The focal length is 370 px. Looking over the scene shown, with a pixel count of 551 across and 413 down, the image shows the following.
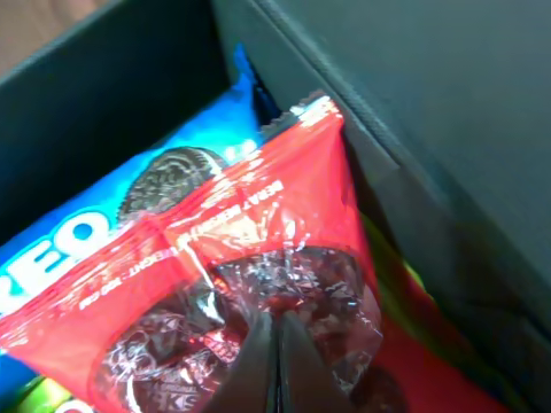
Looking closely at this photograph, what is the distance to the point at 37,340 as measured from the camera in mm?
98

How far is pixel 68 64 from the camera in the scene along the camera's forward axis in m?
0.105

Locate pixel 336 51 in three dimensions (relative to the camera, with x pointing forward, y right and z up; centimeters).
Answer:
(9.1, 1.5, 3.8)

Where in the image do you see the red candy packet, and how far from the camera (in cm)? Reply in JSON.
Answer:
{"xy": [254, 258], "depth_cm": 9.7}

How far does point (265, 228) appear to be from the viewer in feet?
0.318

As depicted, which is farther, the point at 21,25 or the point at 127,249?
the point at 21,25

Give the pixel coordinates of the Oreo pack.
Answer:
(36, 287)

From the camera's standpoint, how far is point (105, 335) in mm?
98

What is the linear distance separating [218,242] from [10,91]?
0.233 feet

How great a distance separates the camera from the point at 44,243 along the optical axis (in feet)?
0.373

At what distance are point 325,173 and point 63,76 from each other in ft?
0.265

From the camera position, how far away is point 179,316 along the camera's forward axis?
97 millimetres

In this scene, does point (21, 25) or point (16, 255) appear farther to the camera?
point (21, 25)

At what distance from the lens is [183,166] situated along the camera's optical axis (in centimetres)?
11.0

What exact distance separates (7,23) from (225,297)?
0.179 m

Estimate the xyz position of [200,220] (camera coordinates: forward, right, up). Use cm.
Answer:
(9.9, -2.0, -0.4)

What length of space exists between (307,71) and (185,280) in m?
0.064

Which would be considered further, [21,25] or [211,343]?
[21,25]

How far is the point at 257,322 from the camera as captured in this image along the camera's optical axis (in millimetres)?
87
